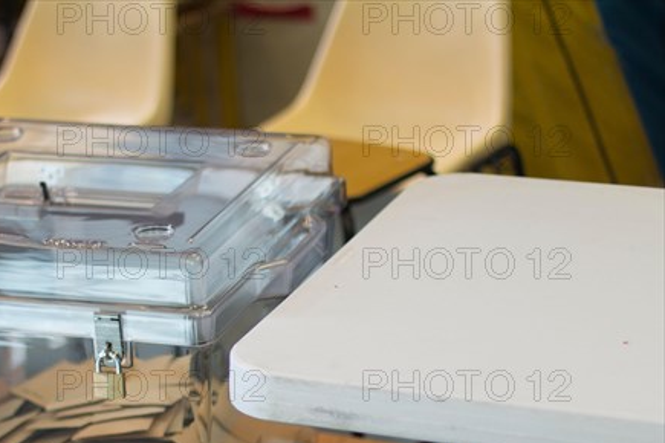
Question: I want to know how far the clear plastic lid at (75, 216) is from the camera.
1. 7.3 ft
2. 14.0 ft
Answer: 1

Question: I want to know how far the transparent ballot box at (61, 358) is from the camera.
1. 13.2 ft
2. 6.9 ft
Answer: 2

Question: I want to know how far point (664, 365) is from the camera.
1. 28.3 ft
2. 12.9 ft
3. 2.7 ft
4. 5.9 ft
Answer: 4

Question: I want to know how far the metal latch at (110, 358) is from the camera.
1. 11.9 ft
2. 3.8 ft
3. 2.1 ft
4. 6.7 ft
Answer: 4

